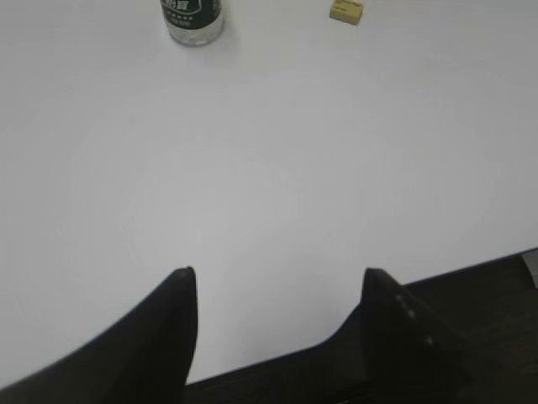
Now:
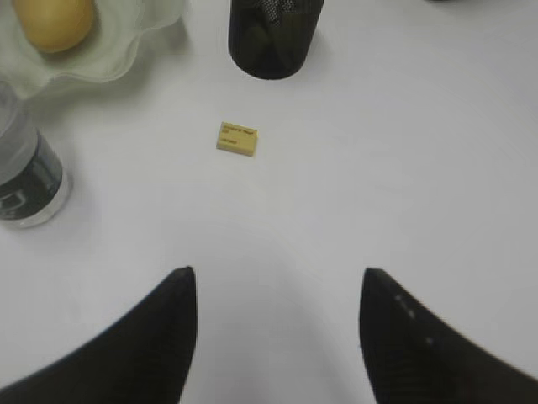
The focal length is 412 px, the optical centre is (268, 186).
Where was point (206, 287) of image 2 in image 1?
[309, 101]
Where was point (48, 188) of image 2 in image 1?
[214, 8]
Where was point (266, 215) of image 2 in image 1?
[362, 64]
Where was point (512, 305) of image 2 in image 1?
out of view
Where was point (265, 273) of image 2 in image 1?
[355, 100]
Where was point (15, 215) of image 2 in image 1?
[190, 23]
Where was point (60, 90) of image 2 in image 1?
out of view
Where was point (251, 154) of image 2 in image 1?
[356, 23]
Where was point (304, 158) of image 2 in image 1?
[399, 31]
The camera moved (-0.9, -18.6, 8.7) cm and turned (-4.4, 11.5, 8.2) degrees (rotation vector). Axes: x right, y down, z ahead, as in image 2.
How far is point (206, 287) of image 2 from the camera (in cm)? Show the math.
Same point in image 1: (309, 101)
Lens distortion: small
Corrected for the turn = (309, 101) rotated by (4.4, -11.5, -8.2) degrees = (211, 68)
Shift in y = 68 - 287 = -219 px
Pixels from centre = 68 - 186 = -118 px
Depth = (focal length · move down - pixels from centre · move ahead) / shift = (412 · (-18.6) - (-118) · 8.7) / (-219) = (-7663.2 - (-1026.6)) / (-219) = -6636.6 / (-219) = 30.3 cm
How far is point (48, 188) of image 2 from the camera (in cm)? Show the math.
Same point in image 1: (214, 8)
Lens distortion: small
Corrected for the turn = (214, 8) rotated by (4.4, -11.5, -8.2) degrees = (92, -25)
Shift in y = -25 - 188 = -213 px
Pixels from centre = -25 - 186 = -211 px
Depth = (focal length · move down - pixels from centre · move ahead) / shift = (412 · (-18.6) - (-211) · 8.7) / (-213) = (-7663.2 - (-1835.7)) / (-213) = -5827.5 / (-213) = 27.4 cm
